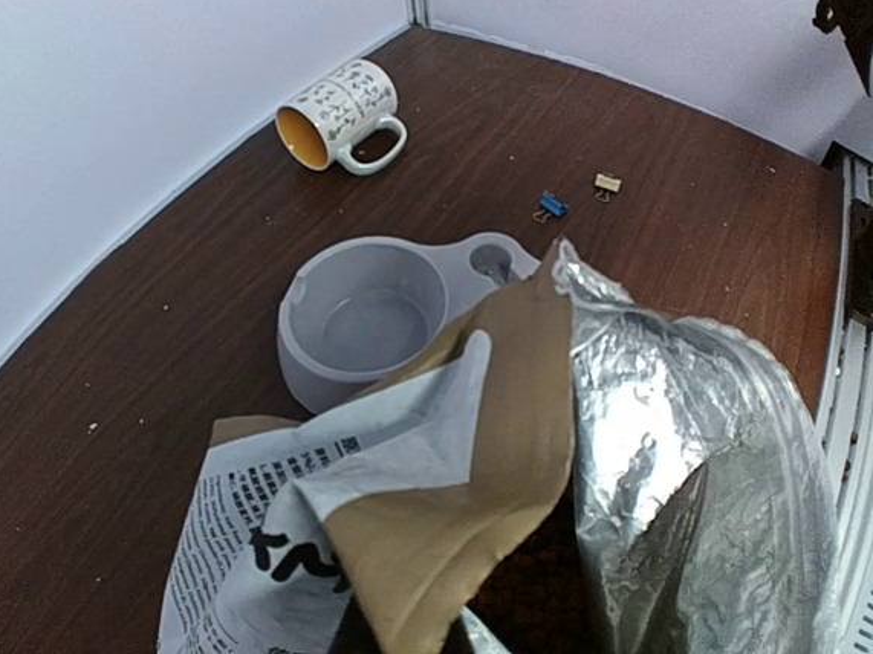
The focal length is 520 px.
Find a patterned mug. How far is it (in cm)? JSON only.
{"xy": [344, 107], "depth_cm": 51.8}
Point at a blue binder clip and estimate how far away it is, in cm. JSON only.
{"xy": [552, 207], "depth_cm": 49.3}
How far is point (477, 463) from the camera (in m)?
0.102
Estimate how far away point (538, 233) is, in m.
0.479
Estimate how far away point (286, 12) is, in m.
0.616
